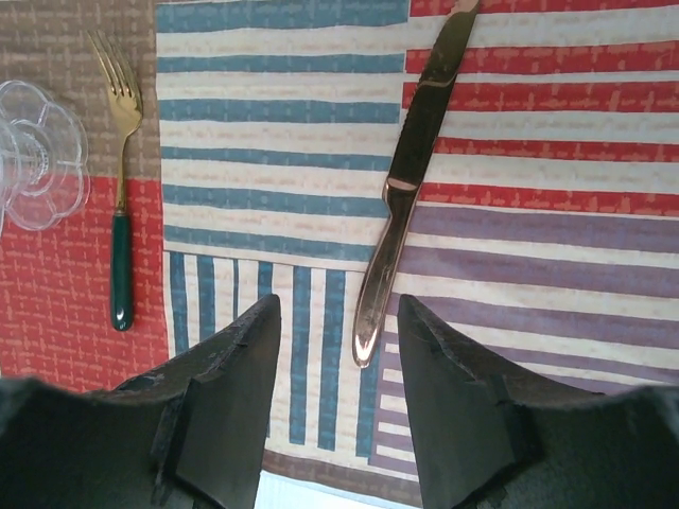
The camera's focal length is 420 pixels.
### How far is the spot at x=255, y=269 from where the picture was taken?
26.3 cm

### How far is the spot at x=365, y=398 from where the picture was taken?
26.3 cm

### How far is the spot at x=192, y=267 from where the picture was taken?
27.3 cm

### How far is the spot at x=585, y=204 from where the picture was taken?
20.8 cm

